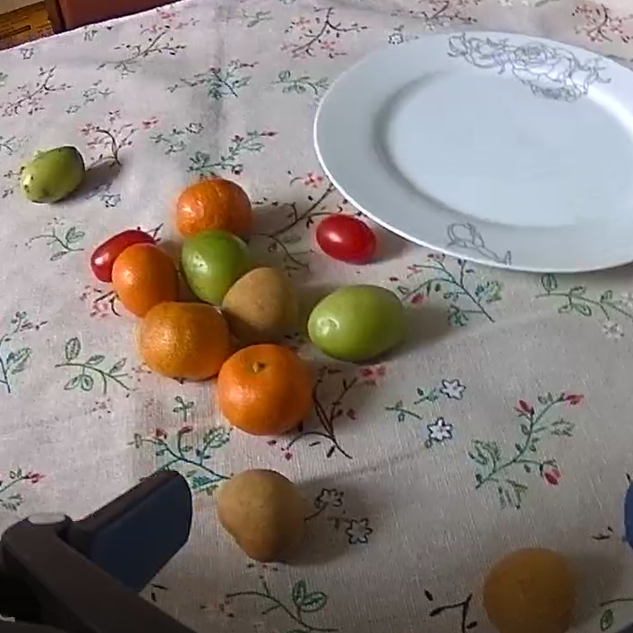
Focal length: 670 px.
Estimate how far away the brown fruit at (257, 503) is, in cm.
19.9
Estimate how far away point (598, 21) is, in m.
0.43
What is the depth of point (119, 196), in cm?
31.2
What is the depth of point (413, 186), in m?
0.31
